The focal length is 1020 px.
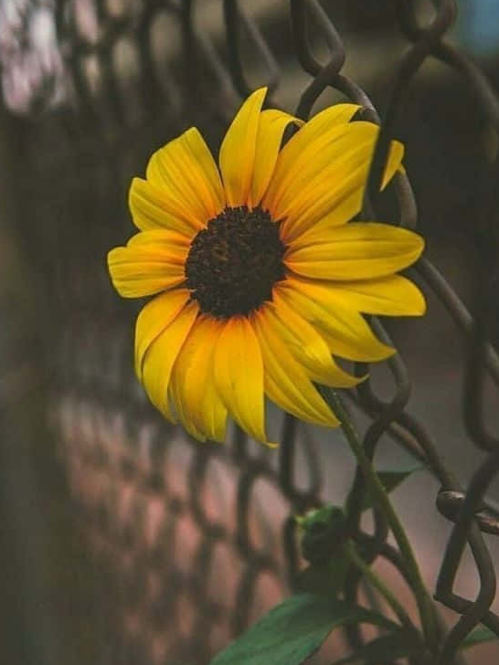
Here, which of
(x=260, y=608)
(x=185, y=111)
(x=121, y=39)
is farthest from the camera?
(x=260, y=608)

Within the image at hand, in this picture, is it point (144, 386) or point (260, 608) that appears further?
point (260, 608)

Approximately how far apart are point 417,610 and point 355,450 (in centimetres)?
5

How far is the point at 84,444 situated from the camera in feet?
2.90

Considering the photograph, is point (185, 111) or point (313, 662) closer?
point (185, 111)

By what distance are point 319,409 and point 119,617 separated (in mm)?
723

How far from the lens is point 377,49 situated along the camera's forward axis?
2.76 meters

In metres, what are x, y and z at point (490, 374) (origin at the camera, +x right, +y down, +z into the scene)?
(0.05, 0.01, 0.20)

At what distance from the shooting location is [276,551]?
0.76m

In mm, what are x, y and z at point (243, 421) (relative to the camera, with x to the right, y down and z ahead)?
(-1, 18, 211)

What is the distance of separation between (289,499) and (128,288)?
0.17m

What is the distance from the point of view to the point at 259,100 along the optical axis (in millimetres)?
234

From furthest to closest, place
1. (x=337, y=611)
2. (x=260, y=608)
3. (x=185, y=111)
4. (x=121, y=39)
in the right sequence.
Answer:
(x=260, y=608)
(x=121, y=39)
(x=185, y=111)
(x=337, y=611)

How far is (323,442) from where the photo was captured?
61 centimetres

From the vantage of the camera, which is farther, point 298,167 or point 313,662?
point 313,662

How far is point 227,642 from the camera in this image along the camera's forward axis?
27.0 inches

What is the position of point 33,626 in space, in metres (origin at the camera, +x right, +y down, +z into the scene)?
(-0.20, 0.27, 0.93)

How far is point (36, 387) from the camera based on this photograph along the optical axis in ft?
2.95

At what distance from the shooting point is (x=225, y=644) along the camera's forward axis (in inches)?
26.6

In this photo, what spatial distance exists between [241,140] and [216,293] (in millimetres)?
36

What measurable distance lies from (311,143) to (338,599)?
0.13 meters

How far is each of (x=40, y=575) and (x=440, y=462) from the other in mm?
733

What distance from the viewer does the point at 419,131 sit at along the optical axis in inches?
19.3
